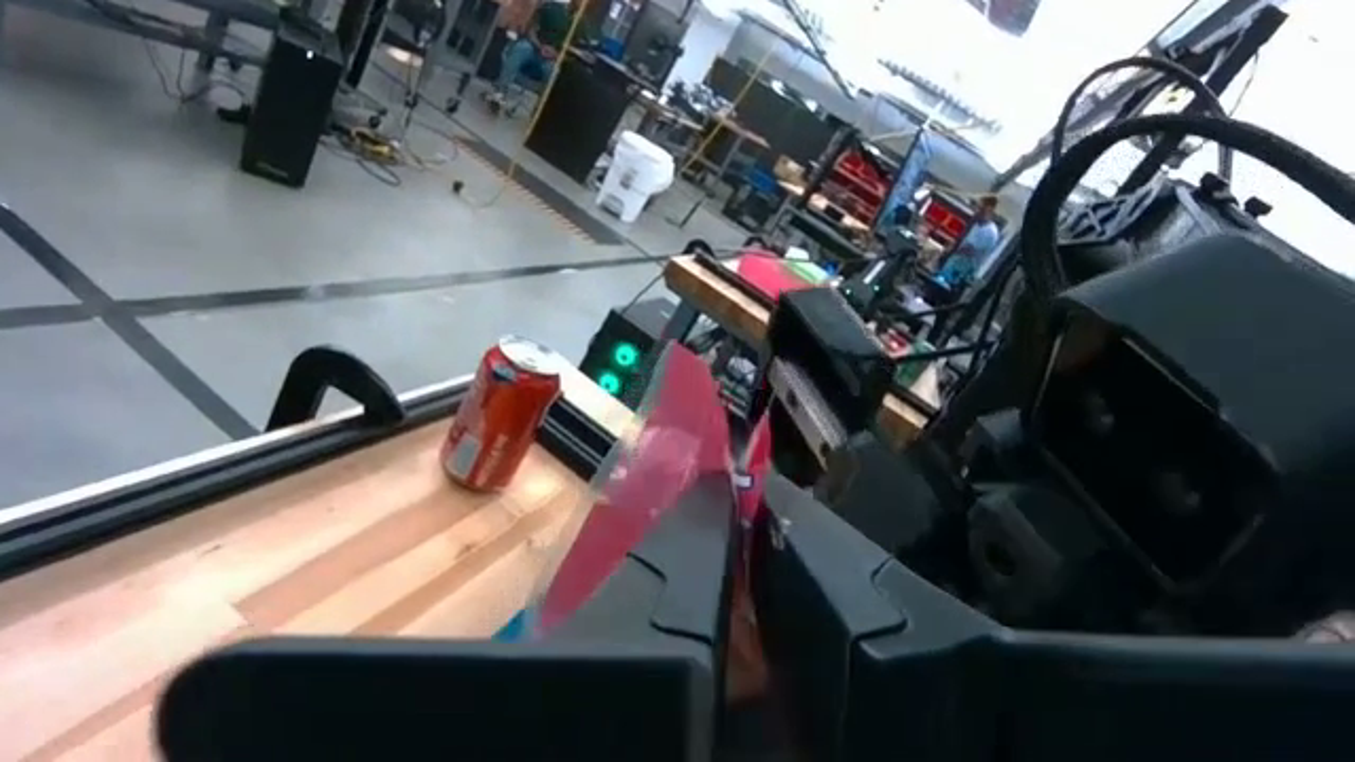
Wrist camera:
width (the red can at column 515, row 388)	6.0 cm.
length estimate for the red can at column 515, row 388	13.1 cm.
